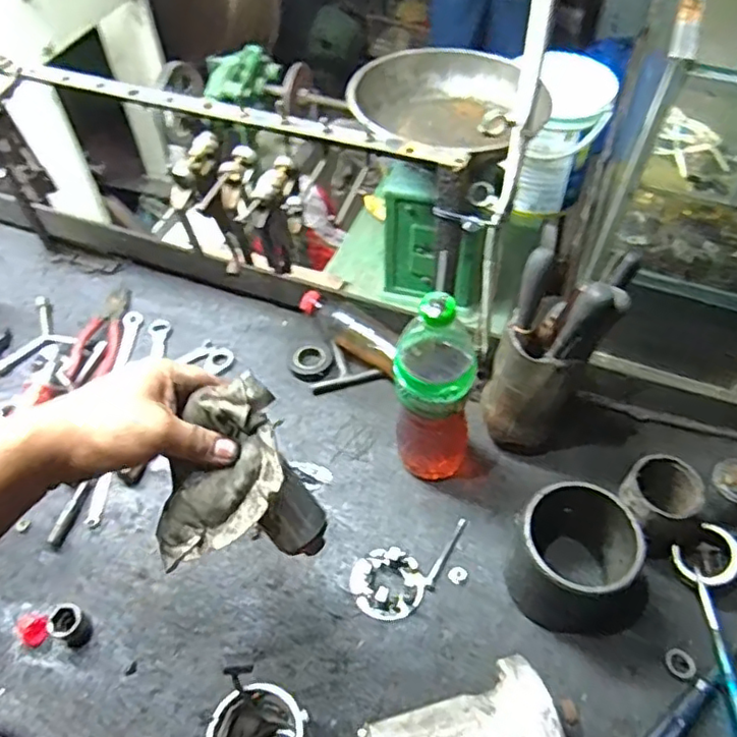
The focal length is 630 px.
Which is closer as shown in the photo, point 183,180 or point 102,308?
point 183,180

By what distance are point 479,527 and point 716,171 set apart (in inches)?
17.36

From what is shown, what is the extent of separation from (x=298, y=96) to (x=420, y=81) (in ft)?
1.031

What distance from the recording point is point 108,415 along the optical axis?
1.453 ft

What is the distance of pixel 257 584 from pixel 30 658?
0.784ft

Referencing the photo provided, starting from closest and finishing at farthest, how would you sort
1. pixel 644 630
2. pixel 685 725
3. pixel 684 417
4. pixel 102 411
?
1. pixel 102 411
2. pixel 685 725
3. pixel 644 630
4. pixel 684 417

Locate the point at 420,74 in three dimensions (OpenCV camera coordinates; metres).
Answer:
(0.072, -0.402, 0.867)

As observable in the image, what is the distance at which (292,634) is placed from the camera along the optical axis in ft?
2.136

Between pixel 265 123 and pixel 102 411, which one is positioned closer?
pixel 102 411

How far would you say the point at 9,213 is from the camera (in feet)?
3.461

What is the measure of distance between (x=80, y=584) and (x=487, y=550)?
0.446 m

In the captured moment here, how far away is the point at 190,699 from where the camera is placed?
0.624m

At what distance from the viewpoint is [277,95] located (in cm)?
107.3

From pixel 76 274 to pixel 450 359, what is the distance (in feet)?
2.177

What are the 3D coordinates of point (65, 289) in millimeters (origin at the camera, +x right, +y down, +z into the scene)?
(-467, -122, 977)

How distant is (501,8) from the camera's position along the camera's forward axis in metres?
2.006

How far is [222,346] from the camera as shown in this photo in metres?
0.876

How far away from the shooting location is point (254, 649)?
64.5 cm

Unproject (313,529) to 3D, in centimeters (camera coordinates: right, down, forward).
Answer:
(-4.6, 13.2, 52.0)

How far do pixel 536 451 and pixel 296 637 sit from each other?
1.108ft

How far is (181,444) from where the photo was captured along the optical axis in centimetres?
44.5

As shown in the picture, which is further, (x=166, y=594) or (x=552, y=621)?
(x=166, y=594)

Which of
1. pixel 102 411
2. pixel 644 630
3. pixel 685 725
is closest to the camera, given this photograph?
pixel 102 411
